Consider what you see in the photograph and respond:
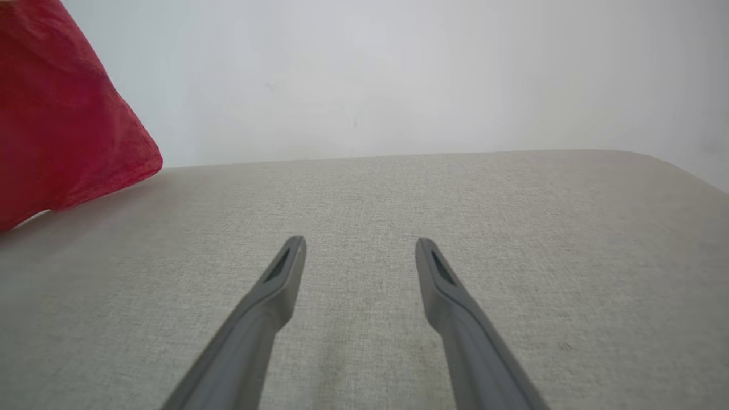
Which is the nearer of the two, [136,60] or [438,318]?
[438,318]

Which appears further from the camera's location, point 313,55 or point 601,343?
point 313,55

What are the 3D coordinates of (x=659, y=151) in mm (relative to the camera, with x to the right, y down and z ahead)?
(607, -105, 546)

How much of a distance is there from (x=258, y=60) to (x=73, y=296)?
0.488 m

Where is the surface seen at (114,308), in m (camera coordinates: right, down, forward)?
(-0.177, 0.076, 0.193)

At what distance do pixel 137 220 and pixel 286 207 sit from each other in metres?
0.159

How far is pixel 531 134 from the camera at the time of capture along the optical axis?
0.560 metres

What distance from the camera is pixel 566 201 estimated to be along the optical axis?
26.2 cm

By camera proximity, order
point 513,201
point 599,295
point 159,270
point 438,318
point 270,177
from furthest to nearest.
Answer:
1. point 270,177
2. point 513,201
3. point 159,270
4. point 599,295
5. point 438,318

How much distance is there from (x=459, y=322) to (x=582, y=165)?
1.171 ft

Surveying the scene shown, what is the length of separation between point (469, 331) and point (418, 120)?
54.5cm

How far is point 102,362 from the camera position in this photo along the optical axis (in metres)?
0.162

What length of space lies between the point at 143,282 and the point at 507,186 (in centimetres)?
33.7

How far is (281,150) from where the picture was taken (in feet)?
2.109

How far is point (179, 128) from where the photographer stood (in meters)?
0.645

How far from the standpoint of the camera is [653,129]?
525mm

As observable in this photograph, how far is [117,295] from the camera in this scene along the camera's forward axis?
202 millimetres

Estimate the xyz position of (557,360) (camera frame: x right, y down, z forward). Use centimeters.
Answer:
(10.3, 8.4, 14.5)

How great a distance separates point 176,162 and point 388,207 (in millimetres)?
653

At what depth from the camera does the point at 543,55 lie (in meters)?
0.483

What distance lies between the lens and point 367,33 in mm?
499

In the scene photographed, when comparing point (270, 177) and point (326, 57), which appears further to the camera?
point (326, 57)

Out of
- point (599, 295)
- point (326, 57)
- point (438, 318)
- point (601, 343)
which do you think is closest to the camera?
point (438, 318)
